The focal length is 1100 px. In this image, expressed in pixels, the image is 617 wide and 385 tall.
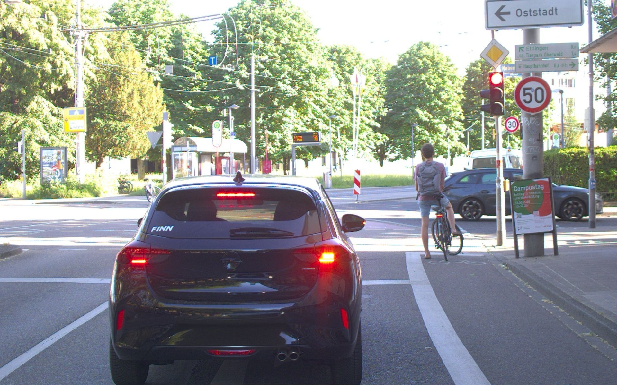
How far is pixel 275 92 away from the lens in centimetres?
7458

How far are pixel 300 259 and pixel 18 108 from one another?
56395 mm

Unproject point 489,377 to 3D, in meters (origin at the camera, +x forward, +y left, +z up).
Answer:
(8.05, -1.34, -1.37)

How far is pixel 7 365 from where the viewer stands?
8304 mm

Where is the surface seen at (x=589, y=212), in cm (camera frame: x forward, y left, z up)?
(2930, -753, -63)

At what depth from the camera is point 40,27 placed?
191 ft

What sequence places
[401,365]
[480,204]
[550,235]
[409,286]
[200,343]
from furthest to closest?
[480,204] > [550,235] > [409,286] > [401,365] > [200,343]

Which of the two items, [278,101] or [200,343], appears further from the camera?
[278,101]

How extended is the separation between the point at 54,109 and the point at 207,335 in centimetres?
5512

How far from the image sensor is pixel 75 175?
184 ft

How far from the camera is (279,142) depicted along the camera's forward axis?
75.6 m

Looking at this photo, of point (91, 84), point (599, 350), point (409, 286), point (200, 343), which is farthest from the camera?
point (91, 84)

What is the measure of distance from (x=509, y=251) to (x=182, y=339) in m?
13.3

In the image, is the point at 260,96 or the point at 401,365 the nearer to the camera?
the point at 401,365

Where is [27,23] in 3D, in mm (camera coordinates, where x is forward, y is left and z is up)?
(57992, 14709, 8657)

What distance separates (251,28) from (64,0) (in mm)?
16484

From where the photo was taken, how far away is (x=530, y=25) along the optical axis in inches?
685

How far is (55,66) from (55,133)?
4618 mm

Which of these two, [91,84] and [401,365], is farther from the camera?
[91,84]

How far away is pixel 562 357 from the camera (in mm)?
8774

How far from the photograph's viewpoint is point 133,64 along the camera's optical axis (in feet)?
206

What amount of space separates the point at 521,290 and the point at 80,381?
7.08 m

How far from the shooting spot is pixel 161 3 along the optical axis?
76002 millimetres
